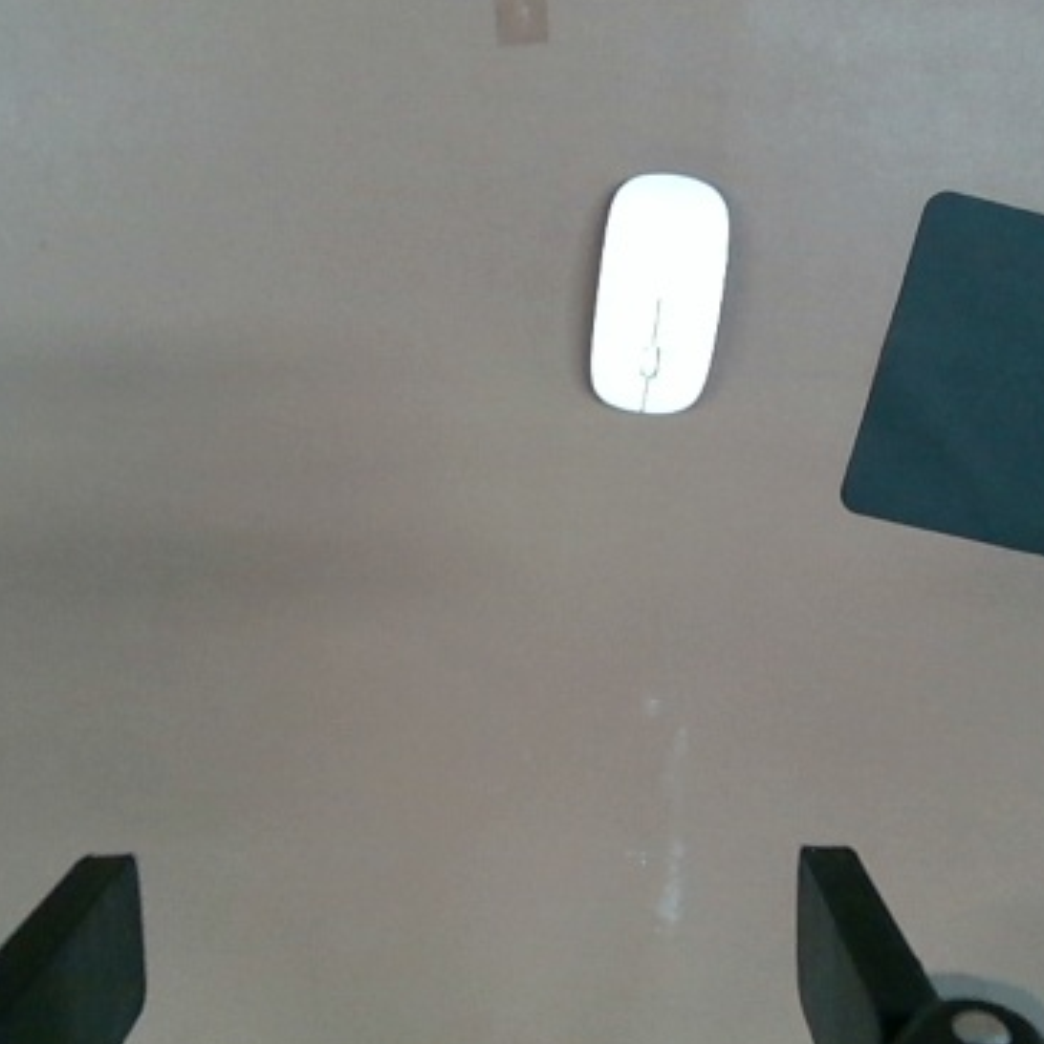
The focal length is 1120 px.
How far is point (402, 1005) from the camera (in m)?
0.630
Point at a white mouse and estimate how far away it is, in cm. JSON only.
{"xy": [666, 222], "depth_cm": 51.8}
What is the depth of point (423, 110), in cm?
51.8
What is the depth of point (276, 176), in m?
0.525
